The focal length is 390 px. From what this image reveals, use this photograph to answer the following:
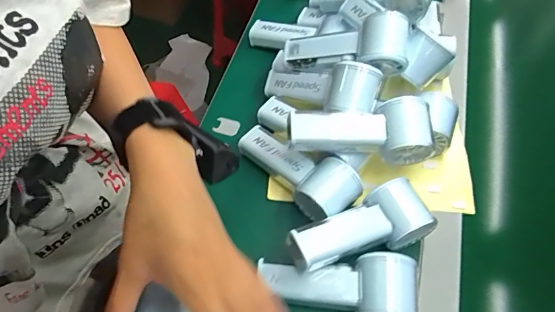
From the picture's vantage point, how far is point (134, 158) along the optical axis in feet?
0.80

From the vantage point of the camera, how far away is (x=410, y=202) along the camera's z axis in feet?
1.35

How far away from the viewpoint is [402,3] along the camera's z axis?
0.54m

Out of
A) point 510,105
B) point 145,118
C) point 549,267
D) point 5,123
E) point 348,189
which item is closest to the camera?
point 5,123

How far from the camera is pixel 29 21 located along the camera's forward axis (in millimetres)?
204

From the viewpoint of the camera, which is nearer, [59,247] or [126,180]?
[59,247]

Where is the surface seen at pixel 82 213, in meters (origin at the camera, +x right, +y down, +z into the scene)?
(-0.201, 0.059, 0.391)

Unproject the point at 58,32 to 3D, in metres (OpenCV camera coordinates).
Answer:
(-0.122, -0.069, 0.214)

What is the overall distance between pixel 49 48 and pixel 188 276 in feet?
0.48

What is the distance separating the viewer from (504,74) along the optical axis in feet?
4.80

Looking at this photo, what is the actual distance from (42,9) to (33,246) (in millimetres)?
243

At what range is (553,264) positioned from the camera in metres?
0.80

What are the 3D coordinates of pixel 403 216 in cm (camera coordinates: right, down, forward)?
(12.8, 6.3, 40.5)

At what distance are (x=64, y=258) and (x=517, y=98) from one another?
1.42 m

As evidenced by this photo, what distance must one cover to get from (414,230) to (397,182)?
0.174ft

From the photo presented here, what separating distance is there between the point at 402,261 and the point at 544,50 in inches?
45.50

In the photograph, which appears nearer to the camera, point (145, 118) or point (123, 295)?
point (123, 295)

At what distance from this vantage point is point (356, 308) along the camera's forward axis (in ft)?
1.20

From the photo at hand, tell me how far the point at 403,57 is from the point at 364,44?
4.8 centimetres

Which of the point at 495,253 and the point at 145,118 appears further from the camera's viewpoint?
the point at 495,253

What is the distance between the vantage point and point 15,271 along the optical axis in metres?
0.34

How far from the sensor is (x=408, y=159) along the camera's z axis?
43.8cm

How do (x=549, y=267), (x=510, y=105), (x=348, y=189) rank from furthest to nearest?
(x=510, y=105) → (x=549, y=267) → (x=348, y=189)
